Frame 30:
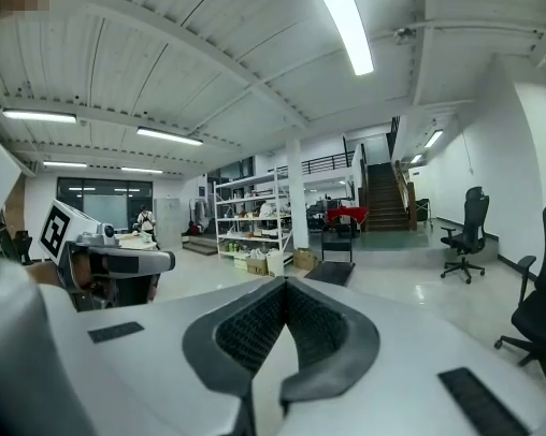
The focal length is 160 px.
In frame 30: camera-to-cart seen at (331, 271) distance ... 7.0 ft
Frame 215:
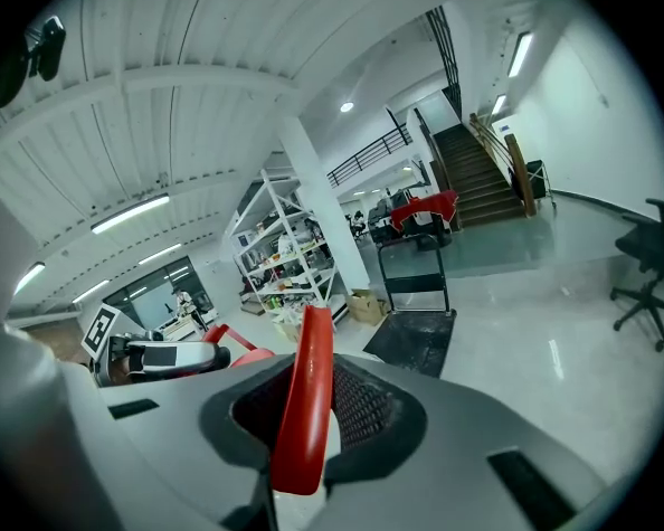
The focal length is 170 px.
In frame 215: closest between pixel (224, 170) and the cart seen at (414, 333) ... the cart seen at (414, 333)
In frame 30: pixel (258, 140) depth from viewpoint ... 10.7 ft
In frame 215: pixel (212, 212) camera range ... 11.9 ft
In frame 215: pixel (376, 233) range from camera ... 12.6 ft
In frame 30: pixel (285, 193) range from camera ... 9.4 ft
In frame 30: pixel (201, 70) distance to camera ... 4.5 ft
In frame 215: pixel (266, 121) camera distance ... 5.7 ft
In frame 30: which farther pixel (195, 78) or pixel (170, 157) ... pixel (170, 157)
